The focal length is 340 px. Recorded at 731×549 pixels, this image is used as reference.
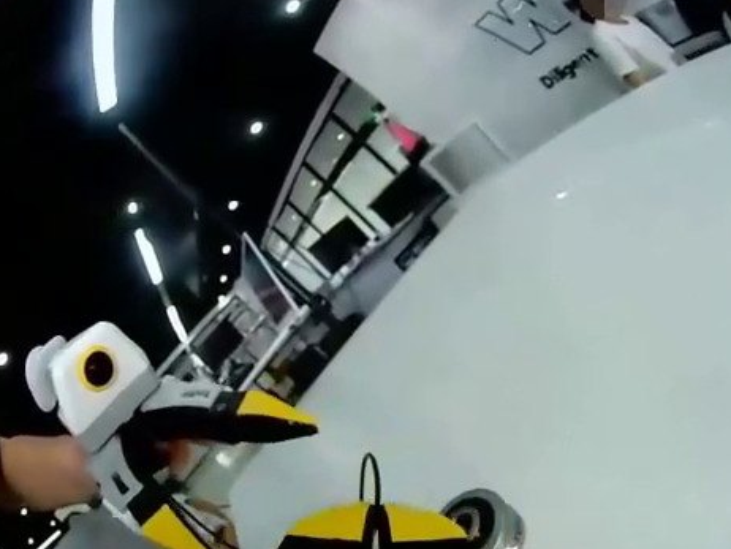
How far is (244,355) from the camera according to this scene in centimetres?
348.7

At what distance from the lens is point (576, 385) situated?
0.493 feet

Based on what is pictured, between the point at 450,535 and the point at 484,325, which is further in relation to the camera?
the point at 484,325

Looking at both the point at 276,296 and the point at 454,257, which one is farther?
the point at 276,296

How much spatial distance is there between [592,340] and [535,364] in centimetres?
4.3

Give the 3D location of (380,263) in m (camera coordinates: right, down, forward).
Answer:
(0.097, -0.072, 2.174)

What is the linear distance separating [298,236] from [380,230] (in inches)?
51.82

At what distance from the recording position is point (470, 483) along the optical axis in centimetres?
15.1

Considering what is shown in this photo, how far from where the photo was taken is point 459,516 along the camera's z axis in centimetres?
11.3

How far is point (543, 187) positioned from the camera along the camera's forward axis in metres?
0.521

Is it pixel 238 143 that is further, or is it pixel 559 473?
pixel 238 143

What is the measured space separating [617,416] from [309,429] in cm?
16.2

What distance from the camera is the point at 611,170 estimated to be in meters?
0.341

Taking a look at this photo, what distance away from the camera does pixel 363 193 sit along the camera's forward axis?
369.1 centimetres

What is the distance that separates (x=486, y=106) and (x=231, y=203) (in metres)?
2.981

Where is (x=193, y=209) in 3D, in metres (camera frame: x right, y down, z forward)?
(-0.347, -0.146, 0.615)

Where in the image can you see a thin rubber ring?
(369, 488)

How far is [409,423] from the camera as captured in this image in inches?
10.11
